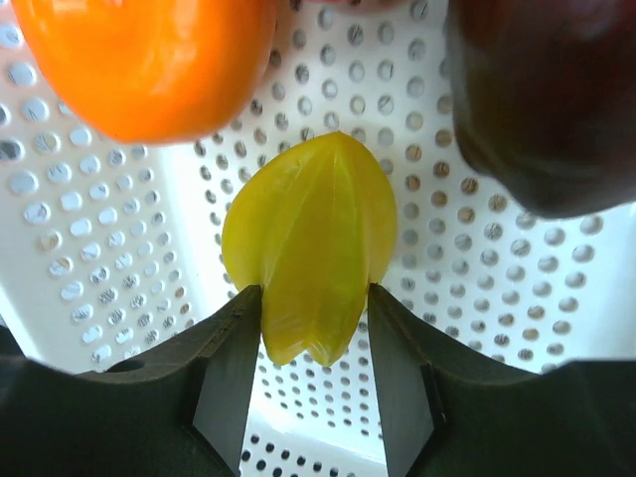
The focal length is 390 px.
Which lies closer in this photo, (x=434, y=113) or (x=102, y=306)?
(x=434, y=113)

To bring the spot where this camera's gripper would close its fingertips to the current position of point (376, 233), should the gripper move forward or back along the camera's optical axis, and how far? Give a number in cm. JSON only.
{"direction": "back", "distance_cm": 1.9}

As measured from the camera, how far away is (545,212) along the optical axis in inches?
3.70

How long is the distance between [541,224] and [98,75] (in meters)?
0.154

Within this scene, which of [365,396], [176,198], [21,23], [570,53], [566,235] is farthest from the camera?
[365,396]

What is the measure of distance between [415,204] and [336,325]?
0.060 meters

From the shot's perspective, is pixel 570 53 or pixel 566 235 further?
pixel 566 235

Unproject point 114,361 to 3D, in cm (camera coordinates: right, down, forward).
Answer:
(-9.5, 5.5, 18.1)

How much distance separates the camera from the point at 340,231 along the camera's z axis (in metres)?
0.120

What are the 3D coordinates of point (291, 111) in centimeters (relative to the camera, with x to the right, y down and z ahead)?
(-1.1, -5.2, 15.6)

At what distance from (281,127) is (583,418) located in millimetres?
149

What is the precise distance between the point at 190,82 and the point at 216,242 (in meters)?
0.111

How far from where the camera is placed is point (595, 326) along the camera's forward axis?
15.6cm

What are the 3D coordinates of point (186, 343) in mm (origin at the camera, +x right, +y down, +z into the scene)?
(-30, 23, 88)

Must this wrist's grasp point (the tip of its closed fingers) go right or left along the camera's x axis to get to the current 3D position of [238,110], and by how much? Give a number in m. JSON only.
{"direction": "left", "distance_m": 0.023}

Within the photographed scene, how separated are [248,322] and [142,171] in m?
0.103

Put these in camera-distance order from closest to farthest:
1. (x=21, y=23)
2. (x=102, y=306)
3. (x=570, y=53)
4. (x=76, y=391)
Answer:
(x=76, y=391), (x=570, y=53), (x=21, y=23), (x=102, y=306)

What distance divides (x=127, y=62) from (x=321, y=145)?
0.057 metres

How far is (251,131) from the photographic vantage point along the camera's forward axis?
0.545ft

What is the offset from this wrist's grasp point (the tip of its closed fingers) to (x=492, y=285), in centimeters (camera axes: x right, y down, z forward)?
(7.4, -0.1, 1.4)

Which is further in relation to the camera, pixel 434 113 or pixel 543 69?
pixel 434 113

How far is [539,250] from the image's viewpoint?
0.490ft

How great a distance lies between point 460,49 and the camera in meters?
0.085

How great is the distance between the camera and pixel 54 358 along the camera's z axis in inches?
6.14

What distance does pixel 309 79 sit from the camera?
0.485 ft

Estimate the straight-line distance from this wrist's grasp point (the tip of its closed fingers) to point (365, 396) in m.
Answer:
0.104

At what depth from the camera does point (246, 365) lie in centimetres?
11.3
